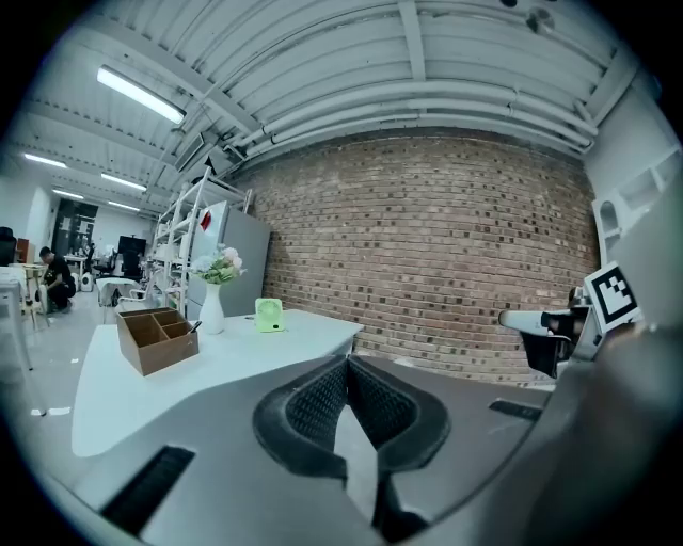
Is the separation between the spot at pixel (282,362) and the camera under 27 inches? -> yes
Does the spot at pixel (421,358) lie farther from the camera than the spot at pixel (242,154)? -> no
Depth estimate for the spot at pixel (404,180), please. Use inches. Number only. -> 45.2
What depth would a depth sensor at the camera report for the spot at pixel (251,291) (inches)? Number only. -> 54.7
